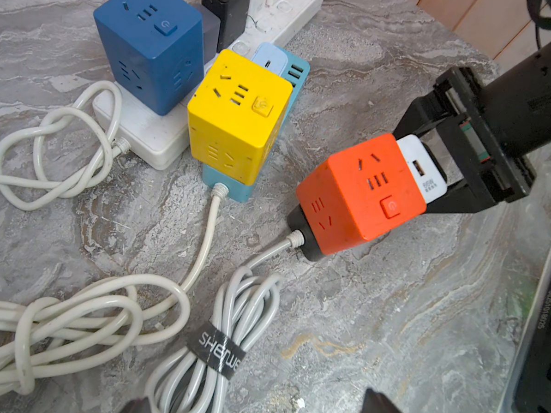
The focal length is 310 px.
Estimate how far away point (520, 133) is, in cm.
21.5
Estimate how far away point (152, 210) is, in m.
0.276
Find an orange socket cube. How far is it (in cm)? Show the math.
Location: (358, 195)
Edges: (306, 218), (409, 170)
Size in the image = sqrt((409 - 306)^2 + (218 - 170)^2) = 114 px
Actual size ≈ 8.1 cm
Depth = focal length * actual size / size in the image = 310 * 8.1 / 114 = 22.0 cm
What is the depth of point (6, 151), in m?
0.272
